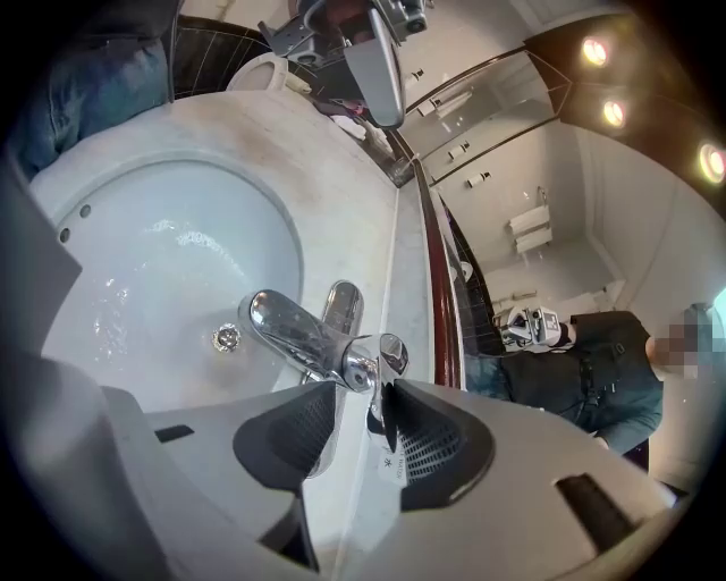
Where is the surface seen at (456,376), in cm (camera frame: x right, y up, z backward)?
(10.6, -9.8, -17.4)

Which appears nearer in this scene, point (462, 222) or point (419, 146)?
point (419, 146)

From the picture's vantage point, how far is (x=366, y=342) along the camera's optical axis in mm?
142

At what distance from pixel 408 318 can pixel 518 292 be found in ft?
5.45

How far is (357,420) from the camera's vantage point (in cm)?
20.7

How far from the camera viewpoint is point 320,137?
0.39 meters

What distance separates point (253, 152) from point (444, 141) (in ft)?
4.15

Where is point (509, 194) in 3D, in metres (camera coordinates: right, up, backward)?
(1.081, 0.726, -0.947)

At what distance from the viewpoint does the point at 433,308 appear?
244 mm

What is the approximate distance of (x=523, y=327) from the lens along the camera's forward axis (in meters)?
0.34

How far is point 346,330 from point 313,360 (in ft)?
0.39

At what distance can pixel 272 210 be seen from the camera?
247 millimetres

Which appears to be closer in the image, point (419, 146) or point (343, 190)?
point (343, 190)

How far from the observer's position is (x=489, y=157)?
0.82m

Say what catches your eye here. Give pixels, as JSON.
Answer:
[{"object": "sink", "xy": [136, 226]}]

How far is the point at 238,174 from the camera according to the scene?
0.21 meters

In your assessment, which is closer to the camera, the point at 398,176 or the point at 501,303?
the point at 398,176

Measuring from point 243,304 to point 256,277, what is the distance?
21.8 cm
